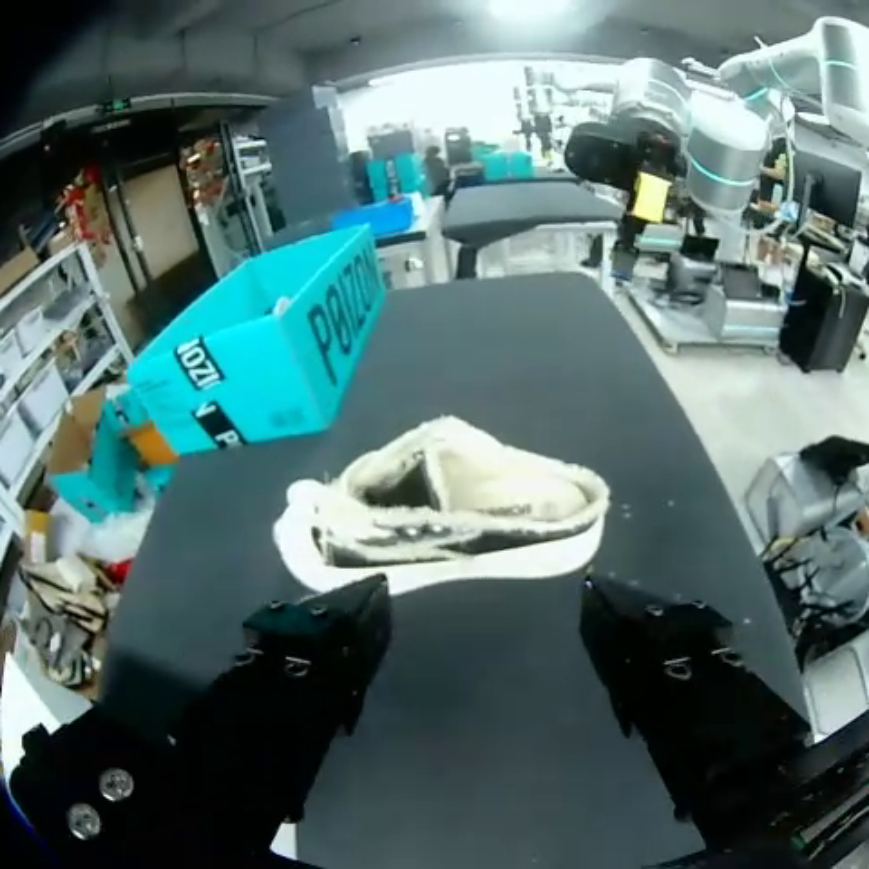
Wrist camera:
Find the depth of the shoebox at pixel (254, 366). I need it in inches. 13.9 in
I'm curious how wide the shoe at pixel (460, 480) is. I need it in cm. 11.9 cm
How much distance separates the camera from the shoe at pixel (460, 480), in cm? 28.7 cm
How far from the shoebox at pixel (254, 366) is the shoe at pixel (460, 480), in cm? 26.3 cm
